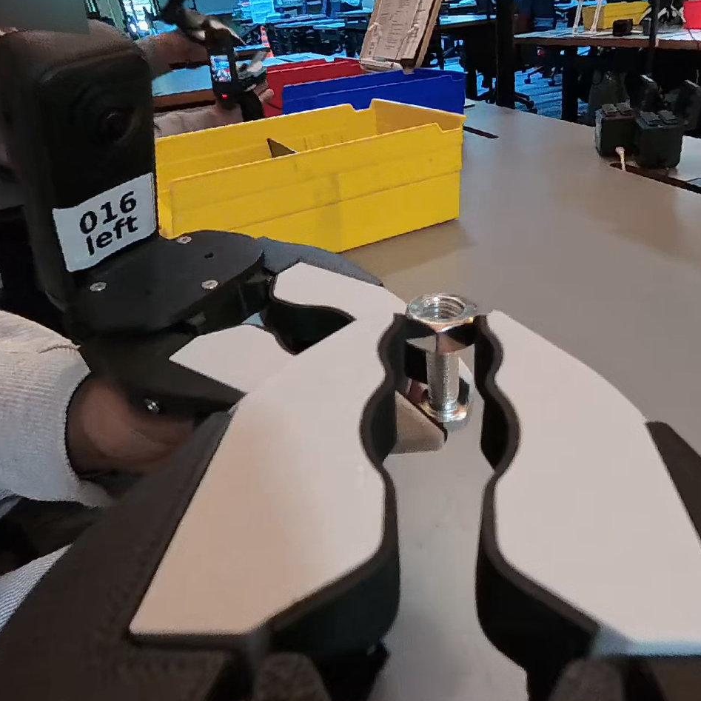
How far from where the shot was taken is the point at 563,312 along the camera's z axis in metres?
0.421

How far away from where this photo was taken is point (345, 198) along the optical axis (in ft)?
1.840

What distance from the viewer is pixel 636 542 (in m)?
0.070

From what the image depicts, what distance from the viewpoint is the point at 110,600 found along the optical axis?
0.072 metres

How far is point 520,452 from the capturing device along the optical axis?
0.086 meters

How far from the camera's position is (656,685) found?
56 millimetres
